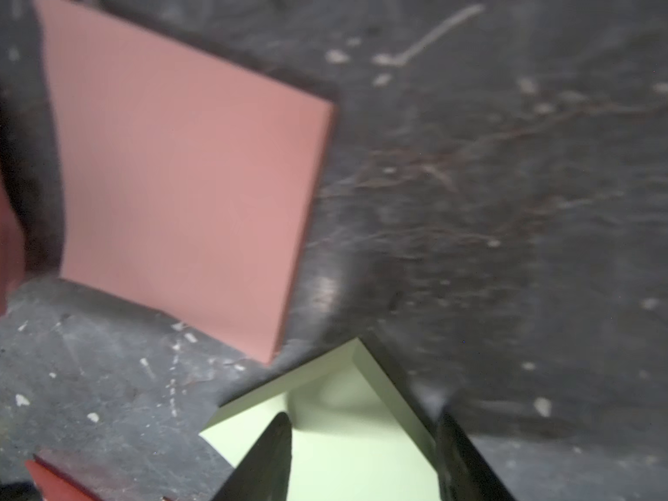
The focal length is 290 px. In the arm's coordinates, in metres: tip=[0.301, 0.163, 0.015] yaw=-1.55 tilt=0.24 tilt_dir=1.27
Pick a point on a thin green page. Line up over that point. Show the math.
Thin green page: pixel (363, 444)
Going straight down, the gripper lands at: (368, 426)
Offset right in the image ≈ -0.002 m
Offset up in the image ≈ -0.007 m
Image right, in the arm's axes = (cos(yaw), sin(yaw)) = (cos(-1.55), sin(-1.55)) = (0.021, -1.000)
Image up, in the arm's axes = (-sin(yaw), cos(yaw)) = (1.000, 0.021)
Move = offset right · image right + offset up · image up = -0.002 · (0.021, -1.000) + (-0.007) · (1.000, 0.021) = (-0.007, 0.002) m
Goal = tip + move = (0.301, 0.163) + (-0.007, 0.002) = (0.294, 0.165) m
Distance to move = √((-0.007)² + 0.002²) = 0.007 m
Lined up before the move (within 0.02 m)? 0.007 < 0.02, so yes
